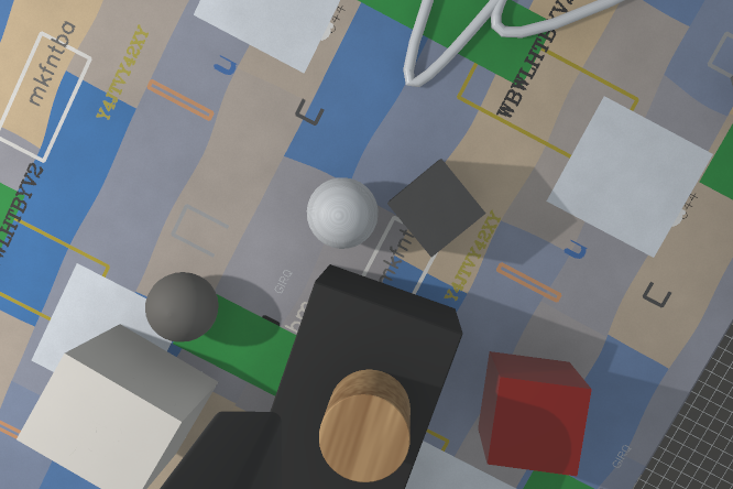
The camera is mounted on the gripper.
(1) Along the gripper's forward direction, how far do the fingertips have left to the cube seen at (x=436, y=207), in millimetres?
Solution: Around 231 mm
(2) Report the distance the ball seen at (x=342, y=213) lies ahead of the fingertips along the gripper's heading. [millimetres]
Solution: Around 230 mm
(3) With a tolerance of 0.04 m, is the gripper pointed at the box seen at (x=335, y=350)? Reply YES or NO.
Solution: NO
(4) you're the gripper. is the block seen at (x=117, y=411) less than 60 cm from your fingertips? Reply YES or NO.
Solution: YES
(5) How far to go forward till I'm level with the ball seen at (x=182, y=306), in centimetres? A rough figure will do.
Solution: Around 24 cm
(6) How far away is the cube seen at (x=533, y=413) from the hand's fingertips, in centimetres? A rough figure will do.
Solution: Around 24 cm
